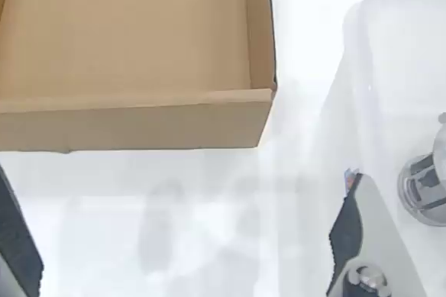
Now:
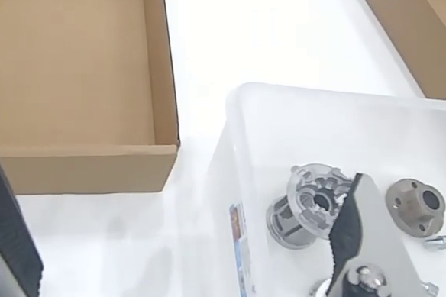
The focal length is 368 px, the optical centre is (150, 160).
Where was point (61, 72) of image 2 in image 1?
[142, 10]
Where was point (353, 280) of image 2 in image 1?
on the gripper
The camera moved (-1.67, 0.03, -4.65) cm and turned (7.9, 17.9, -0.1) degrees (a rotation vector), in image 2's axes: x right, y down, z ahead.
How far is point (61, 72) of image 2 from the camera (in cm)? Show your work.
In image 1: (142, 10)
Lens distortion: small
Without the rotation = (142, 10) rotated by (-7.9, -17.9, 0.1) degrees = (26, 60)
Shift in x = 26 - 61 = -35 px
Pixels from centre = 26 - 150 = -124 px
Depth = (focal length * move right - pixels from centre * move ahead) / shift = (368 * (-1.67) - (-124) * (-4.65)) / (-35) = (-614.56 - 576.6) / (-35) = -1191.16 / (-35) = 34.0 cm
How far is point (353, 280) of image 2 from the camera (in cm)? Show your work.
In image 1: it moves with the camera, so can't triangulate
Estimated depth: about 8.3 cm
